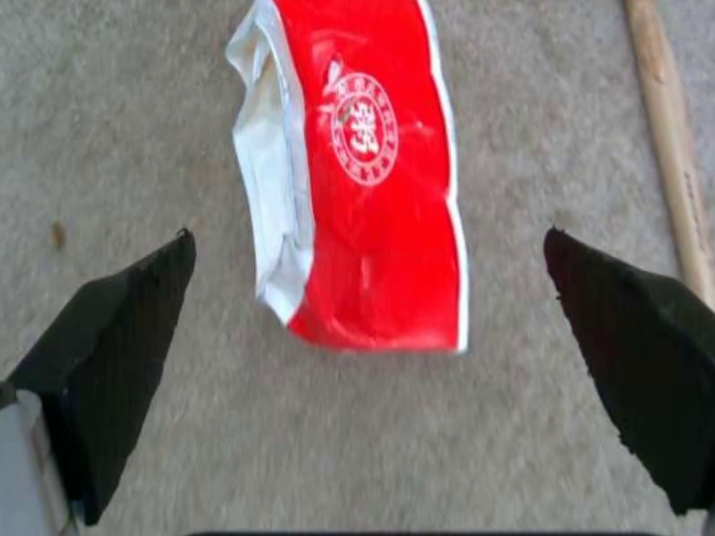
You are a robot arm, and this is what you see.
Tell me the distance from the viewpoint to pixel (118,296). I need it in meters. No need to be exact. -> 0.09 meters
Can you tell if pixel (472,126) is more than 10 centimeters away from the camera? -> Yes
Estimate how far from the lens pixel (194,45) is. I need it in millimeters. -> 218 millimeters
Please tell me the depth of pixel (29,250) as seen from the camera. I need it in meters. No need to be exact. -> 0.20 meters
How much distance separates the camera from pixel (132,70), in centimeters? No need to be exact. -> 21 centimeters
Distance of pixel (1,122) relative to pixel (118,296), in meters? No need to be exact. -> 0.17 meters
